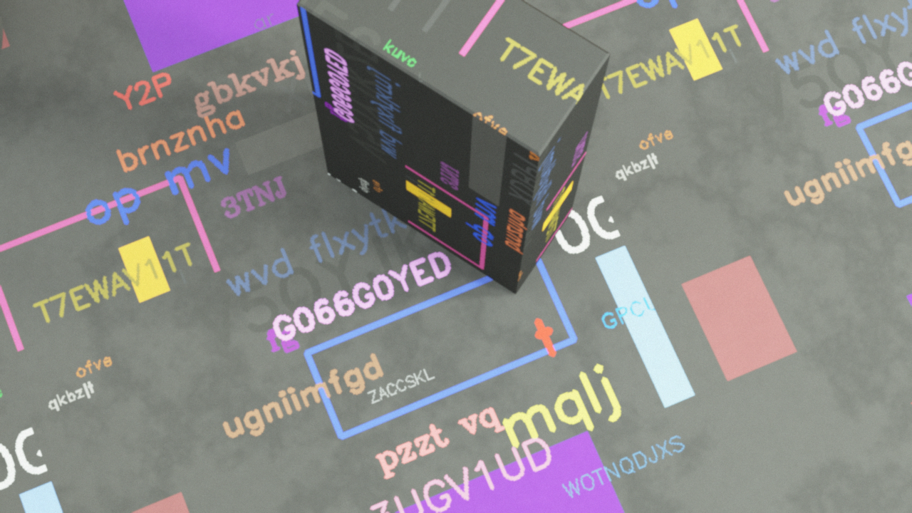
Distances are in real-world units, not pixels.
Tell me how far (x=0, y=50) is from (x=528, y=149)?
28.4 cm

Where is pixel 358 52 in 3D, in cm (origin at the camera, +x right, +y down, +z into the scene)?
(-3.1, -6.4, 55.3)

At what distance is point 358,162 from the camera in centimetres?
66.5

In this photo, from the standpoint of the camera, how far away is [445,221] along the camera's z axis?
2.180 ft

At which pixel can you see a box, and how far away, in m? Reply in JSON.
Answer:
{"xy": [457, 118], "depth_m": 0.551}

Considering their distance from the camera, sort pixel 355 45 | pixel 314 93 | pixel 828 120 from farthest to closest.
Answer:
pixel 828 120 > pixel 314 93 > pixel 355 45

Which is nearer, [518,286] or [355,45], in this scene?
[355,45]

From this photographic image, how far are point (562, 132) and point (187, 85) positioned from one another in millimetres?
223

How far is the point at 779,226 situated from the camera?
0.705 m

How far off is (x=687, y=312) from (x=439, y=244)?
101 millimetres

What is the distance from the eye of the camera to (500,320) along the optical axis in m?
0.693

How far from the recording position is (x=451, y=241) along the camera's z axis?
0.685 meters

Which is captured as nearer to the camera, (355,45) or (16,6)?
(355,45)

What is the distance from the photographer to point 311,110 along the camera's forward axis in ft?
2.351

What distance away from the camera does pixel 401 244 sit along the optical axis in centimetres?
70.1

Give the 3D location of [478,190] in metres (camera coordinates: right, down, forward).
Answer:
(0.008, -0.023, 0.604)

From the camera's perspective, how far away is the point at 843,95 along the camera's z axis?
0.721 metres

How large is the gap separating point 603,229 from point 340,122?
0.128 metres
